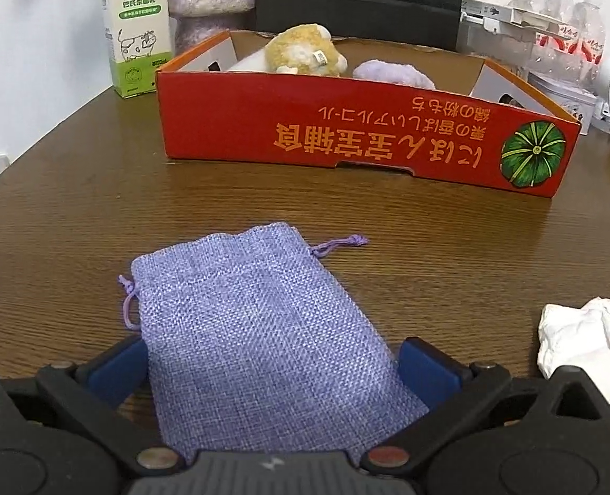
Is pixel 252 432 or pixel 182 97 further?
pixel 182 97

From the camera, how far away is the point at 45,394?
7.4cm

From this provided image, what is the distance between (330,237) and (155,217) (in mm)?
108

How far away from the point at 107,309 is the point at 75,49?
1.954 ft

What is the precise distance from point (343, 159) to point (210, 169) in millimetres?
99

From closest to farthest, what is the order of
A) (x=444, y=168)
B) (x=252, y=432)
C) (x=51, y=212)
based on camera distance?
(x=252, y=432), (x=51, y=212), (x=444, y=168)

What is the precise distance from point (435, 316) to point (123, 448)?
0.157 m

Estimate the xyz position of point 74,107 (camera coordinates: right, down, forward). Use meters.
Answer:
(-0.416, -0.259, 0.596)

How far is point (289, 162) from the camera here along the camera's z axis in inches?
11.33

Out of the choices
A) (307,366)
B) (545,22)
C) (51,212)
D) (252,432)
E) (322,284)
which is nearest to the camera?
(252,432)

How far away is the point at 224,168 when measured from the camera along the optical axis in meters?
0.283

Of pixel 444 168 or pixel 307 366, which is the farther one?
pixel 444 168

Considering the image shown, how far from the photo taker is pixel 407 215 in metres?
0.249

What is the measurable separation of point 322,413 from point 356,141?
0.197 meters

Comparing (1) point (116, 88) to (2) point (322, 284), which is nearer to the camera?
(2) point (322, 284)

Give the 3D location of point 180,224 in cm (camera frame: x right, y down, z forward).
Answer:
(-7.5, -1.4, 22.7)

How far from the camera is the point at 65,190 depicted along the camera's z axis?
254mm

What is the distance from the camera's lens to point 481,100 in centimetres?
24.2

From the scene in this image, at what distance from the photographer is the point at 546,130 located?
249 mm

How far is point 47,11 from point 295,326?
69.6 cm

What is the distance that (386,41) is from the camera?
16.61 inches

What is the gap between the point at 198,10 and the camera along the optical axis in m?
0.400

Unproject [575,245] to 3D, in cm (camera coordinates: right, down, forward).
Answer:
(19.9, -0.1, 23.8)
